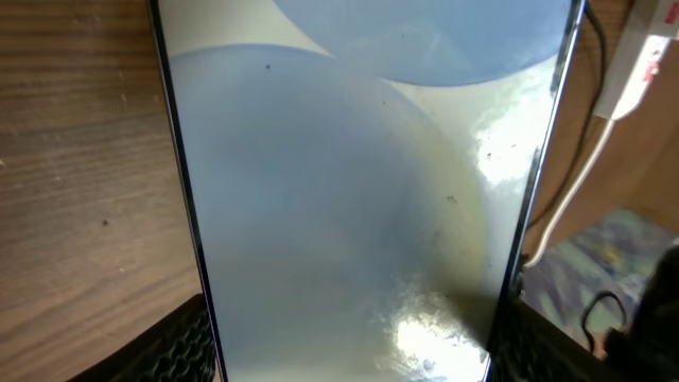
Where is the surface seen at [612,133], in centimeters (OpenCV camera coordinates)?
(38.3, -8.3, 47.9)

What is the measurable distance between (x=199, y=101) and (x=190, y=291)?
19.8 centimetres

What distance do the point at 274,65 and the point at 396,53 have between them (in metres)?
0.023

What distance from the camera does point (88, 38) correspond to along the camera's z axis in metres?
0.135

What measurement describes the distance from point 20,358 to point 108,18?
0.192m

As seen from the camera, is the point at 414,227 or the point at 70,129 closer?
the point at 414,227

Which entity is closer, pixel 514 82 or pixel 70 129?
pixel 514 82

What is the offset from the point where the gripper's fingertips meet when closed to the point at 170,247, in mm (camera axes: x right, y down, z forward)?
(-100, 0, 109)

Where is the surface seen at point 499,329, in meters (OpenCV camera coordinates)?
(0.040, 0.035, 0.087)

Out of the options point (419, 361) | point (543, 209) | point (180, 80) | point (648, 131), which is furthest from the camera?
point (648, 131)

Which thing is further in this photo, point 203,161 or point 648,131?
point 648,131

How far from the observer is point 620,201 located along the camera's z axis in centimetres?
69.0

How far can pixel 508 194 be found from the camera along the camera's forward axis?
74mm

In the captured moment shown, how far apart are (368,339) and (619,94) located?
1.455 ft

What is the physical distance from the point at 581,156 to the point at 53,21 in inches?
21.58

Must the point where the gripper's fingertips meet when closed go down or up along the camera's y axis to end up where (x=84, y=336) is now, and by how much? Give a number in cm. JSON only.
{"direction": "down", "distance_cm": 5.4}

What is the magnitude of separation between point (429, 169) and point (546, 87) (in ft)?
0.088

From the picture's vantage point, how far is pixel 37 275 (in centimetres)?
17.2

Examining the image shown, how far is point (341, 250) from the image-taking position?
7.9cm

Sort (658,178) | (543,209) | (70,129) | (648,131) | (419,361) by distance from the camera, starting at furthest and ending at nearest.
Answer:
1. (658,178)
2. (648,131)
3. (543,209)
4. (70,129)
5. (419,361)

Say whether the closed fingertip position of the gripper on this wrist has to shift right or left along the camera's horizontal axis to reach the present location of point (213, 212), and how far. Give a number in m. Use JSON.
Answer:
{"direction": "left", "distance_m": 0.027}

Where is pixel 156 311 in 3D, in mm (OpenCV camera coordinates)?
(-120, 78, 223)

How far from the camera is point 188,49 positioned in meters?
0.063

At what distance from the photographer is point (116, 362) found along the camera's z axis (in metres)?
0.061

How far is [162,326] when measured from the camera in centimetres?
7.3

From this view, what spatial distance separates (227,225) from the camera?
0.076 meters

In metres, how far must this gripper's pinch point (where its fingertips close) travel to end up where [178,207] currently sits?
0.136
